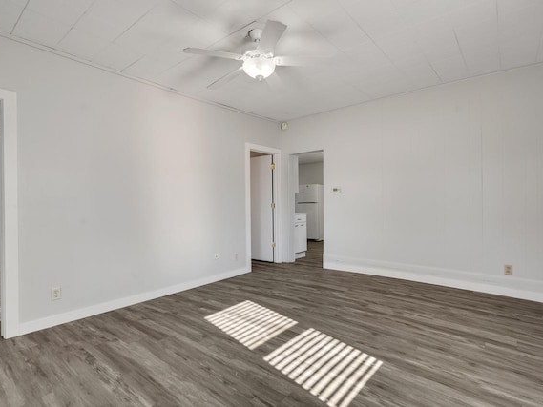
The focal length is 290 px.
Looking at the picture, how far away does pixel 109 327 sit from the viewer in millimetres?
2733

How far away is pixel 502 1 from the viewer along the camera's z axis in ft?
7.11

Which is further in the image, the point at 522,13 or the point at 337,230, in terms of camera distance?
the point at 337,230

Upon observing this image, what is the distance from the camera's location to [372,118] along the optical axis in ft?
14.5

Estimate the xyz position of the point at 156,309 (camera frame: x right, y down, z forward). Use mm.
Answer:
(-1268, 1175, 3186)

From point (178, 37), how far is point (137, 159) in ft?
4.91

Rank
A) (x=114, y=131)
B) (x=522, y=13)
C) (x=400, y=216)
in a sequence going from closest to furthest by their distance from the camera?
1. (x=522, y=13)
2. (x=114, y=131)
3. (x=400, y=216)

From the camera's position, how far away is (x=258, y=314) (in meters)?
3.00

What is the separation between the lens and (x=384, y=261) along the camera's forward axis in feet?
14.3

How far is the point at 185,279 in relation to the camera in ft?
12.9

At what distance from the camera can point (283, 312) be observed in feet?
9.95

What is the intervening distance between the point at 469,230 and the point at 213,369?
11.4ft

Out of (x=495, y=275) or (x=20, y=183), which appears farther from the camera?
(x=495, y=275)

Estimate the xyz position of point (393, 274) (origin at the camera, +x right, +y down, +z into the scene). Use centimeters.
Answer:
(183, 106, 425)

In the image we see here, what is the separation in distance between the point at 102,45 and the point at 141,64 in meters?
0.42

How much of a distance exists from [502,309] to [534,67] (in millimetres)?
2741

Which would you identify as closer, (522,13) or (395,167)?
(522,13)

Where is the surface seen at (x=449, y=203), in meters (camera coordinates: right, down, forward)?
(2.38, 0.00, 3.79)

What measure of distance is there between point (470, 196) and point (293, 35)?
2948mm

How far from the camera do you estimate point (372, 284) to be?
397 cm

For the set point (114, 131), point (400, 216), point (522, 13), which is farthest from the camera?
point (400, 216)

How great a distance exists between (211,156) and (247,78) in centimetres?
131

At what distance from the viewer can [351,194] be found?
470 centimetres
